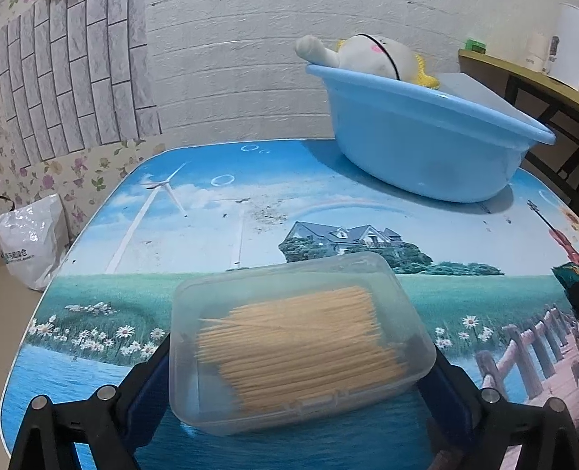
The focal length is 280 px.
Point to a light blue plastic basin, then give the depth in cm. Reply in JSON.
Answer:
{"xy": [426, 138], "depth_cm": 16.5}

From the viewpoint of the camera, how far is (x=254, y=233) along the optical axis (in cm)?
18.0

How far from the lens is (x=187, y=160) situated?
28.6 cm

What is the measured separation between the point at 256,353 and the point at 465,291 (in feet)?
0.410

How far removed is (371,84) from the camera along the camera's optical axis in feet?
0.489

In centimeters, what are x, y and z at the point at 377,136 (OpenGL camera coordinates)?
(6.5, 7.6, -19.2)

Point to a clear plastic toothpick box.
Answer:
[300,344]

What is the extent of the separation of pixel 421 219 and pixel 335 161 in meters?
0.113

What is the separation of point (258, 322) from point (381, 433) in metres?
0.069

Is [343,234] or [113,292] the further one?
[343,234]

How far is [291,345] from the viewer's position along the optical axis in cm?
10.1

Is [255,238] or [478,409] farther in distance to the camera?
[255,238]

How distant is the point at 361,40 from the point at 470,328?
0.239 meters

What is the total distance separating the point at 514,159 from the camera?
159mm

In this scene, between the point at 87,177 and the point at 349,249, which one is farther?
the point at 87,177

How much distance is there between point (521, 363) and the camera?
0.095m

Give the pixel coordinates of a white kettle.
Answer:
(576, 49)

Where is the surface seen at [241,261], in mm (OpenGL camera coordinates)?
(-28, -15, -160)

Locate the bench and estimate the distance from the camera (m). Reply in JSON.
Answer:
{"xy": [215, 228], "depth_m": 0.186}

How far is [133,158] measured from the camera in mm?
750

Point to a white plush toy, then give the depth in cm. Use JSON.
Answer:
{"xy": [368, 56], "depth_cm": 19.0}

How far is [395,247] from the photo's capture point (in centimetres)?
16.8
